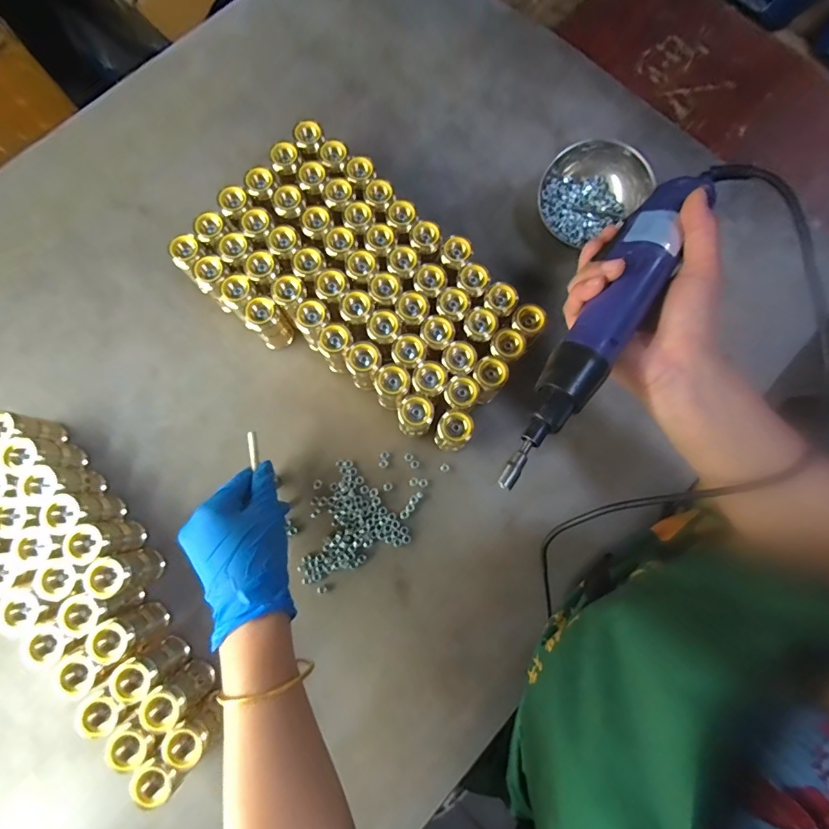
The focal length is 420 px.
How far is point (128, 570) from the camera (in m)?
0.35
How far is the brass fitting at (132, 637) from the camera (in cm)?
36.0
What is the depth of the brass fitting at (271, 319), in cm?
41.3
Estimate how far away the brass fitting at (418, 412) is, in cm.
39.3
